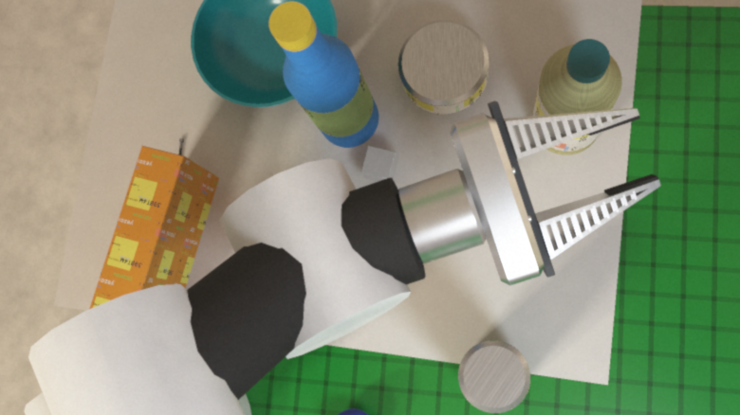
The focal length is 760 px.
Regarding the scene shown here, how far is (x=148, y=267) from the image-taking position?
661 millimetres

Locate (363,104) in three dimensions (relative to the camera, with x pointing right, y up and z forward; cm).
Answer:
(-0.5, 9.0, 67.2)

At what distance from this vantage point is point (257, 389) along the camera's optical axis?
0.721 m

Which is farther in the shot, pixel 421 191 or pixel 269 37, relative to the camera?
pixel 269 37

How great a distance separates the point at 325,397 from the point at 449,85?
1.023 feet

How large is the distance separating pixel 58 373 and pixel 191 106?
16.11 inches

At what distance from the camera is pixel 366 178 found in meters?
0.738

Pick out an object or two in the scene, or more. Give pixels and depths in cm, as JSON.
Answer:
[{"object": "can", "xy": [444, 66], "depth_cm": 71.2}, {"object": "bowl", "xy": [246, 37], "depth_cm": 78.2}, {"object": "cube", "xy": [379, 164], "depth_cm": 71.3}]

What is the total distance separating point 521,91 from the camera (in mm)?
733

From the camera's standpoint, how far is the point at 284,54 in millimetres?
772

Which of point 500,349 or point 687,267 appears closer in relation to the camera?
point 500,349

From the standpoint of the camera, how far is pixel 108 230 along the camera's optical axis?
2.532 ft

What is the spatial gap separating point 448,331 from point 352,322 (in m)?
0.200

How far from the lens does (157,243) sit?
0.667m

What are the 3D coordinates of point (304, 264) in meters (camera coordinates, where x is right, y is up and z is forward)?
(-0.043, -0.037, 0.494)

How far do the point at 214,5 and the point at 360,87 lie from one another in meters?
0.212

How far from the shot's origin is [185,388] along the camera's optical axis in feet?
1.390
